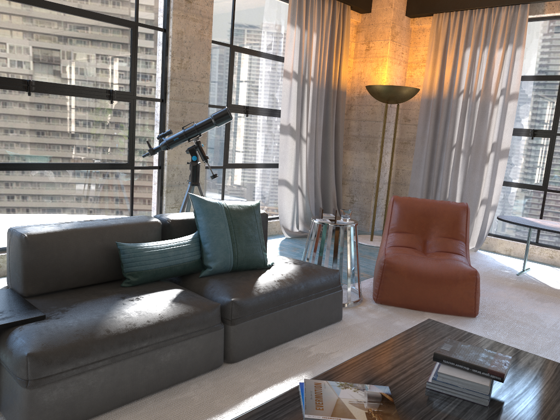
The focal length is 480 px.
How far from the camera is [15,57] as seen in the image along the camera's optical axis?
356cm

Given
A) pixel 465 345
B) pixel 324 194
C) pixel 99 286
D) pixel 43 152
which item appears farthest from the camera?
pixel 324 194

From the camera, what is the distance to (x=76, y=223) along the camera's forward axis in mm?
2561

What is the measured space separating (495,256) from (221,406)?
4.39m

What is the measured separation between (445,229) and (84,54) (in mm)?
3297

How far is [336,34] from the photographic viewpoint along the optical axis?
5.80 metres

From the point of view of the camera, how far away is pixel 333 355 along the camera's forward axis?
9.06 ft

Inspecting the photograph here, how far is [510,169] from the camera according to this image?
18.8ft

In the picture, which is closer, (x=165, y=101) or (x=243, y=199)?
(x=165, y=101)

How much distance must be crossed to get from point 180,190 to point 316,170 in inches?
71.7

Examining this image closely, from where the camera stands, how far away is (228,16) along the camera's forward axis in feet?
16.1

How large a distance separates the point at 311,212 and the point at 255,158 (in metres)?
0.92

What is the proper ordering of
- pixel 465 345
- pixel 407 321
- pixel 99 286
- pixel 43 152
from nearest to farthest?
1. pixel 465 345
2. pixel 99 286
3. pixel 407 321
4. pixel 43 152

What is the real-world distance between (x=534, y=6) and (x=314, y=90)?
2.55 m

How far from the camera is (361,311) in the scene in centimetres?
352

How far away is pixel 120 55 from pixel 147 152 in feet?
2.89

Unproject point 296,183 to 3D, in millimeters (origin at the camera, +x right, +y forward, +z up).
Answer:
(194, 5652, 309)

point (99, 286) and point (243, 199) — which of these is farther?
point (243, 199)

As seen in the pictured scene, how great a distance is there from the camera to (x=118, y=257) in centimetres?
263

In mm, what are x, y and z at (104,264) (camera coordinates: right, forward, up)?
(-933, 2575, -289)

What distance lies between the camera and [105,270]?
102 inches

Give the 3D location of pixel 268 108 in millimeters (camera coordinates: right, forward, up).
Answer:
(-128, 5534, 1164)

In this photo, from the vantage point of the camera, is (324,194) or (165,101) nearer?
(165,101)
